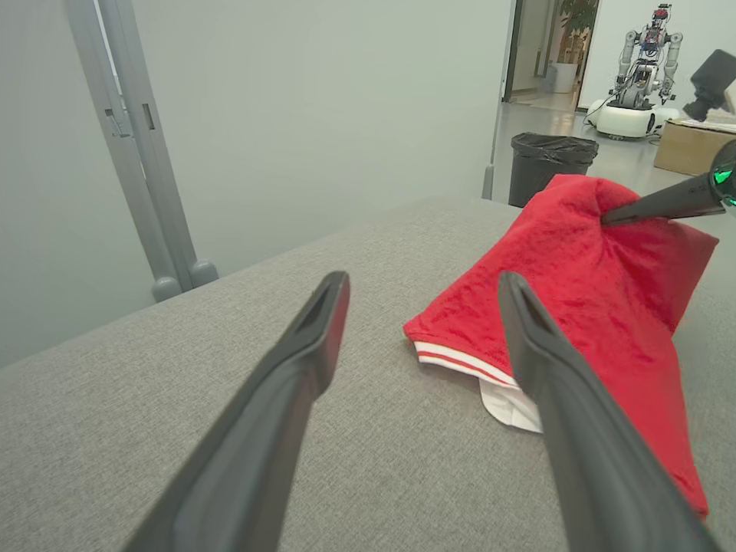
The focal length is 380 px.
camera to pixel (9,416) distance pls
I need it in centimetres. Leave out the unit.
26.2
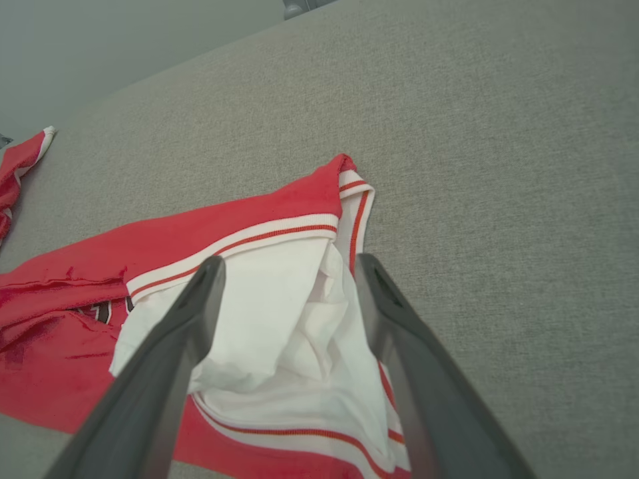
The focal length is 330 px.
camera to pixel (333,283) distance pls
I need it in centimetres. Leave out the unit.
18.2
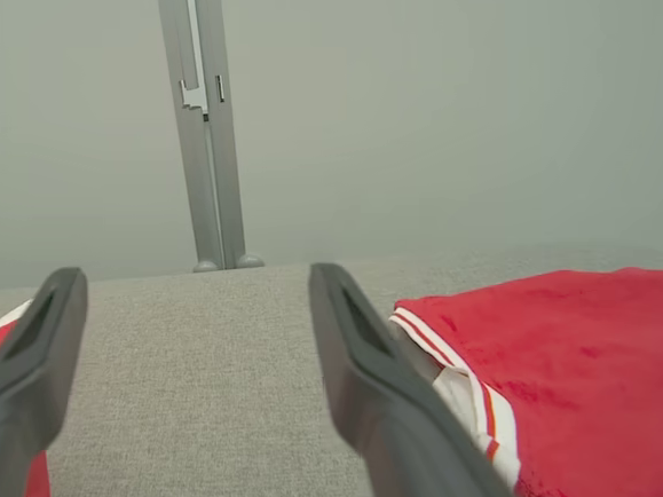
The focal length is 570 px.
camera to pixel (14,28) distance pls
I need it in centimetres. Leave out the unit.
65.4
